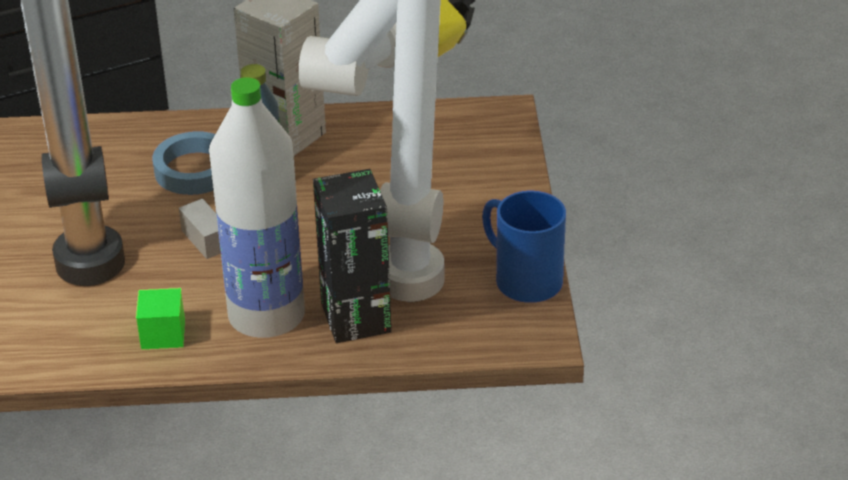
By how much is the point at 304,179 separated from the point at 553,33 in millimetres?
1945

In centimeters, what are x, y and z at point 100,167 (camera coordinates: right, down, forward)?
(-36.3, -8.1, 198.7)

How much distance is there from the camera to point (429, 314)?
6.627ft

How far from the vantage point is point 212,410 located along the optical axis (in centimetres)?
313.0

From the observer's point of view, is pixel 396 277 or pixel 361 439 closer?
pixel 396 277

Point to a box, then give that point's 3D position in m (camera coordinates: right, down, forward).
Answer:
[278,53], at (-0.177, -0.227, 2.160)

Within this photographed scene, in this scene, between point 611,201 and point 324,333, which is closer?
point 324,333

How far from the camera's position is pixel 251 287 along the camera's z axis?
1.948 m

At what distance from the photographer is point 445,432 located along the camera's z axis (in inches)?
121.22

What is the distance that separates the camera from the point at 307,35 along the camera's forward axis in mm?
2184

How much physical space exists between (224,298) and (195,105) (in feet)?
6.151

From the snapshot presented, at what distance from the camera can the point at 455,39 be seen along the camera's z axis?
207.2 cm

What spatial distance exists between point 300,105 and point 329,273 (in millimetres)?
365

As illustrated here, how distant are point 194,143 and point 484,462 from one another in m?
0.994

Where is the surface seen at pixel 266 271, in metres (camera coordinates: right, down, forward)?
(-0.172, 0.034, 1.934)

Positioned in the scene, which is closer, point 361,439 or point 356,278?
point 356,278

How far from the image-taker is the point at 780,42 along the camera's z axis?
4.030 m

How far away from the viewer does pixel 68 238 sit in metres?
2.047
